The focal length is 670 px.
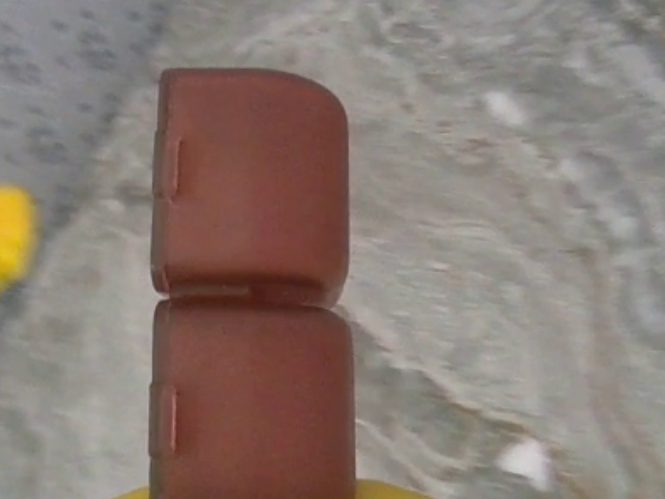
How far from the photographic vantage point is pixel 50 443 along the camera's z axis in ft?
1.649

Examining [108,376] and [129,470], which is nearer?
[129,470]

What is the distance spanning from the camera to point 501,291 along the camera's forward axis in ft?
1.040

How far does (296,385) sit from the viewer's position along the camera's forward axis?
0.072 metres

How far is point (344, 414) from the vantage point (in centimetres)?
7.5

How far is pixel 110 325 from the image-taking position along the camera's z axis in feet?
1.692

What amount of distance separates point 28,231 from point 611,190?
243 millimetres

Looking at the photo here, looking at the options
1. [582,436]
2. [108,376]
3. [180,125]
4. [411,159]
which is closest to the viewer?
[180,125]

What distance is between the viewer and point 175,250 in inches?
2.83

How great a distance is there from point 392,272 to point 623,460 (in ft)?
0.473

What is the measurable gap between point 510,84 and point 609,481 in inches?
8.00

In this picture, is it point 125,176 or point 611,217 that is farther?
point 125,176

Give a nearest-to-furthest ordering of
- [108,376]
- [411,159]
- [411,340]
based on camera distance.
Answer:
[411,340] → [411,159] → [108,376]

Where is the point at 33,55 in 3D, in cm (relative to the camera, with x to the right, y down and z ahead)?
(-30.8, -20.1, 65.9)

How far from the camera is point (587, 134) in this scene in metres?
0.324

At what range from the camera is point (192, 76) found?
7.7 cm

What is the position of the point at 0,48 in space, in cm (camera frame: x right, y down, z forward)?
(-33.2, -20.2, 63.6)

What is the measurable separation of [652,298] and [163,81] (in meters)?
0.248

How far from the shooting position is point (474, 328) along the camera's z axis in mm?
317

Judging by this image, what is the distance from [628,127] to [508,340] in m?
0.108

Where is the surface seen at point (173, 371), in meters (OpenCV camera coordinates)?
(-0.017, 0.013, 0.069)

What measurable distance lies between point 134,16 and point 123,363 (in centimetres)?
42.4

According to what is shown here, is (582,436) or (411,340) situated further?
(411,340)
